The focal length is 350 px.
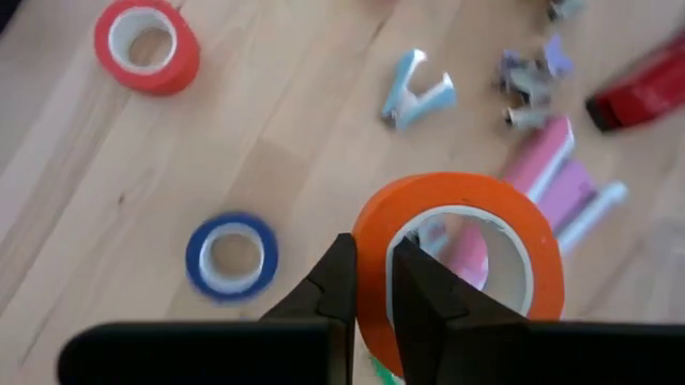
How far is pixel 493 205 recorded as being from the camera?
0.101 metres

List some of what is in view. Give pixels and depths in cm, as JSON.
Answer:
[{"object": "pink stapler", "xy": [546, 170], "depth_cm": 26.0}, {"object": "orange tape roll", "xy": [461, 257], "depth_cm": 27.1}, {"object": "pale wooden tabletop", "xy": [257, 139], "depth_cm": 26.2}]

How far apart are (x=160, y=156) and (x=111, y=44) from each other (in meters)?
0.078

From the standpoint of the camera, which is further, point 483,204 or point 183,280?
point 183,280

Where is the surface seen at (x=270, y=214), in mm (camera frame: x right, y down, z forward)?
(-53, 17, 262)

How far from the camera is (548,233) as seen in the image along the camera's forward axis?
0.102m

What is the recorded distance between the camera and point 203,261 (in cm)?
23.6

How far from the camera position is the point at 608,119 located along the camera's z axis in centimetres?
28.7

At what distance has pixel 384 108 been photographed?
27.0cm

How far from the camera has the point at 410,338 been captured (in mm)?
78

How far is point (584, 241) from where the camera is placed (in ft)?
0.978

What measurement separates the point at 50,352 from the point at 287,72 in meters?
0.260

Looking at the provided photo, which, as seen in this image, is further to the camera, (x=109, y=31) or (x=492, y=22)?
(x=492, y=22)

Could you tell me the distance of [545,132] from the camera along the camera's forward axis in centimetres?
27.6

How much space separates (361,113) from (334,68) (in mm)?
41

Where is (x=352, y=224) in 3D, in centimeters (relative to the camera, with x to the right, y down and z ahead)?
(0.9, 2.6, 27.0)

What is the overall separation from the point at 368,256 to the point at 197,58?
0.220 metres

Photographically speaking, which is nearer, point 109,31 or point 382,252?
point 382,252
